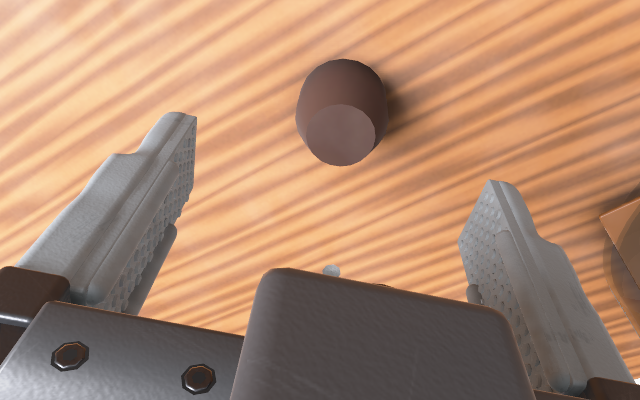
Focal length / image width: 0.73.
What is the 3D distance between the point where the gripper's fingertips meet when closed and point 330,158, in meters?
0.067

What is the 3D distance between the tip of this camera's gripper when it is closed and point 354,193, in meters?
0.125

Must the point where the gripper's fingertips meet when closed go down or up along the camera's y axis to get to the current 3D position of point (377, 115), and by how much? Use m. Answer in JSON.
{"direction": "up", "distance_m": 0.033}

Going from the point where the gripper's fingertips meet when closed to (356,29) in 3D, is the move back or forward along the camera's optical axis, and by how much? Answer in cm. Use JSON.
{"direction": "forward", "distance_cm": 6.9}

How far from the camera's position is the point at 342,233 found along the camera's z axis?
0.300 m

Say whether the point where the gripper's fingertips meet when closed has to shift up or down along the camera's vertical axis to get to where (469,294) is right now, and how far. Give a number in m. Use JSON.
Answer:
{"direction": "down", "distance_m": 0.034}

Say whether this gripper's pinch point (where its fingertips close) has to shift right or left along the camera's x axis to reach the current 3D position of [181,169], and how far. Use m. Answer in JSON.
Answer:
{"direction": "left", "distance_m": 0.046}

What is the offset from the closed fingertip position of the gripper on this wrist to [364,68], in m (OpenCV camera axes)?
(0.017, -0.059, 0.074)

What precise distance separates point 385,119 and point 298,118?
0.042 metres

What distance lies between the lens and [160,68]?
24.5 cm

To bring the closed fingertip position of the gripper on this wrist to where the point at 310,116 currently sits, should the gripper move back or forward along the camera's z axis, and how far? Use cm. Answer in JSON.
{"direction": "forward", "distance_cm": 5.5}

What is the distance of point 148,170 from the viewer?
11.9 cm

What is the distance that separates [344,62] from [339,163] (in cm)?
5.1

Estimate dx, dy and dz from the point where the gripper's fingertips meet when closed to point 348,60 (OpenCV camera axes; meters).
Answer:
(0.009, -0.064, 0.076)

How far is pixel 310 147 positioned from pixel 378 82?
48 millimetres

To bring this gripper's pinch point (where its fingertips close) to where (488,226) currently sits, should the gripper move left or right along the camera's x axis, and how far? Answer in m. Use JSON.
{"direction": "right", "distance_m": 0.047}

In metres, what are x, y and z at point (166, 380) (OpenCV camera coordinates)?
(-0.021, 0.025, 0.065)

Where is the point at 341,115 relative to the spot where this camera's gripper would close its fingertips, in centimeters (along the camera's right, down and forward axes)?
(0.4, -3.2, 5.2)

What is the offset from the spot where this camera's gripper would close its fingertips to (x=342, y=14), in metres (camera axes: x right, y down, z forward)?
(0.005, -0.082, 0.065)

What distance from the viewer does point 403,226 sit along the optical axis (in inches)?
11.57
